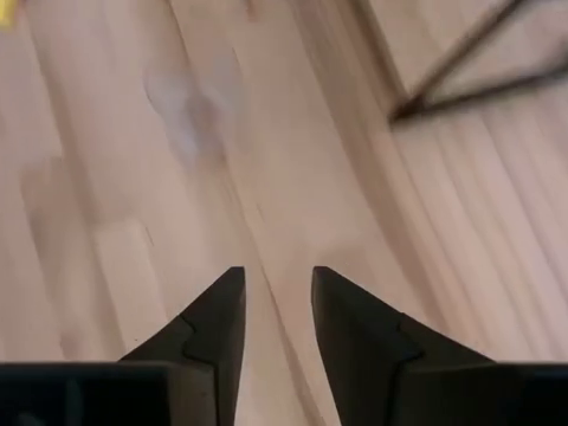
1. The spot at pixel x=36, y=186 vs the spot at pixel x=337, y=310: is the first one nearer the camera? Return a boolean.
False
2. Camera-to-spot at pixel x=156, y=310 range (cm)? Round it. Just the number.
32
3. From this vantage point, how far off is the spot at pixel x=77, y=281 (cm)? Round it. Just the number.
32
